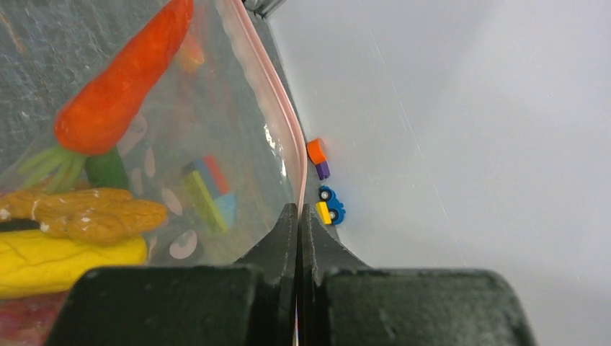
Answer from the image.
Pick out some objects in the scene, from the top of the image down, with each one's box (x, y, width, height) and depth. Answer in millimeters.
1. orange and purple toy: [306, 138, 24, 43], 742 mm
2. blue toy car: [318, 185, 28, 41], 711 mm

